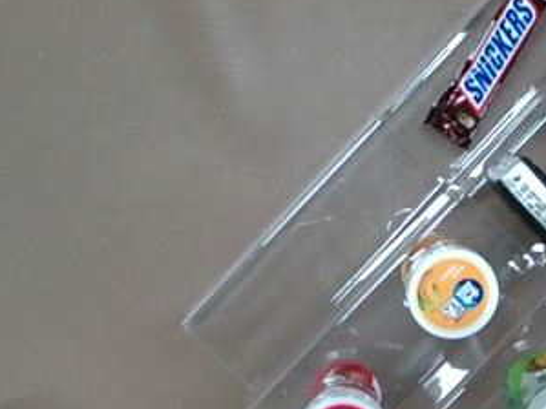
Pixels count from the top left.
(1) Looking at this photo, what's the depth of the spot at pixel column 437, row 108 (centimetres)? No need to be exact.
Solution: Around 52 cm
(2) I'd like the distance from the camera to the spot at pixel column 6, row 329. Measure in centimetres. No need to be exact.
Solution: Around 61 cm
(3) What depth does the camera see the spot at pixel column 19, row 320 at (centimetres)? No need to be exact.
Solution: Around 60 cm
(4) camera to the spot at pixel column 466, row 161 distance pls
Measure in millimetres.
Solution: Around 545 mm
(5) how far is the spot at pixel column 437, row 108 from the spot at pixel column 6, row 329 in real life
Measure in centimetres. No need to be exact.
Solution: Around 38 cm
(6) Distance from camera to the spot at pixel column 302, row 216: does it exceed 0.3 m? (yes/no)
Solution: Yes
